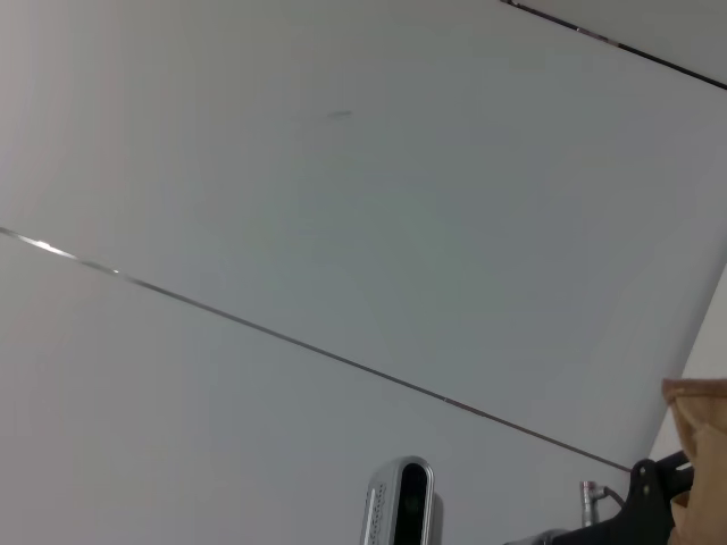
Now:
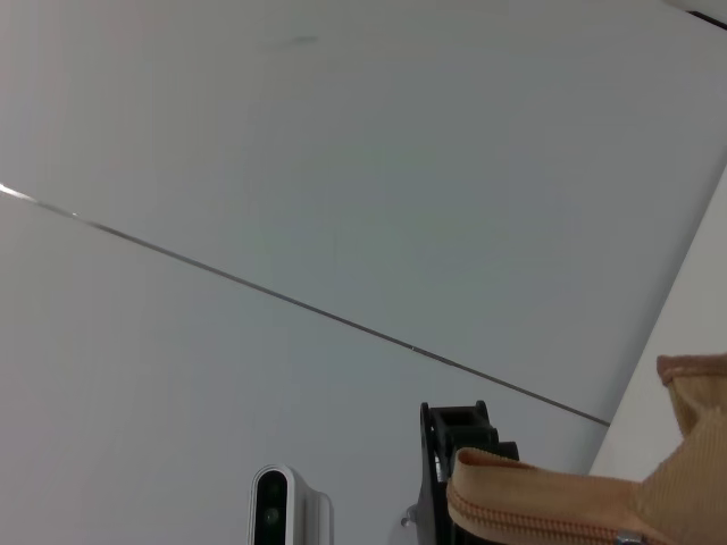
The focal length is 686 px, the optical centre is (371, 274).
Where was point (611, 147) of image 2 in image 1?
[633, 196]
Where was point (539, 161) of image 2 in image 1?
[564, 211]
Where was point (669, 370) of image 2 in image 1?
[672, 391]
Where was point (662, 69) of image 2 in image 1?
[680, 123]
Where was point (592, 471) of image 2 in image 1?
hidden
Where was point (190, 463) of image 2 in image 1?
[235, 505]
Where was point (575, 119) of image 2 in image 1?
[597, 171]
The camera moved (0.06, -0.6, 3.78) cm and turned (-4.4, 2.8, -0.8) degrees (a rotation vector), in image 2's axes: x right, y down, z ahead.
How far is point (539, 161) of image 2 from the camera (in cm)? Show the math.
Match in image 1: (564, 211)
Lens distortion: small
Without the rotation = (564, 211) rotated by (4.4, -2.8, 0.8) degrees = (531, 161)
Parallax in x = 531 - 539 = -8 px, too small to triangulate
Depth ≈ 65.7 cm
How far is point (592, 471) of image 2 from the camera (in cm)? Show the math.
Match in image 1: hidden, so can't triangulate
Depth ≈ 68.6 cm
